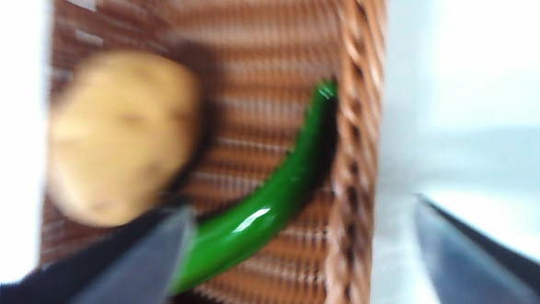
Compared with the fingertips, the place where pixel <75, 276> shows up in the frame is lower.
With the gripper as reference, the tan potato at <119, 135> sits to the left.
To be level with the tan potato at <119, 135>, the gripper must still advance 7 cm.
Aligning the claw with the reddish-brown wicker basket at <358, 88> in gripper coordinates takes 2 cm right and 3 cm up.
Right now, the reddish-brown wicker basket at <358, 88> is 5 cm from the gripper tips.
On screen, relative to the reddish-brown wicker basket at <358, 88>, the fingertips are lower.
